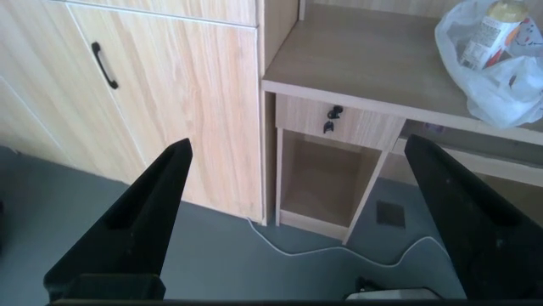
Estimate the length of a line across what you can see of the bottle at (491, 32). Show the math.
Real size ≈ 6.1 cm
Opposite edges: (479, 25), (509, 43)
Apparent size = √((509 - 479)² + (43 - 25)²) = 35 px
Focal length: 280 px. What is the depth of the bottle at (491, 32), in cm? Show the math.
Depth = focal length × real size / apparent size = 280 × 6.1 / 35 = 48.8 cm
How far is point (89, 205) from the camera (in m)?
1.004
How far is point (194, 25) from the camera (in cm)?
50.5
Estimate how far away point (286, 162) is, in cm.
80.0
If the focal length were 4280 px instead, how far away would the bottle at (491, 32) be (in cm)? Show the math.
Depth = focal length × real size / apparent size = 4280 × 6.1 / 35 = 745.9 cm
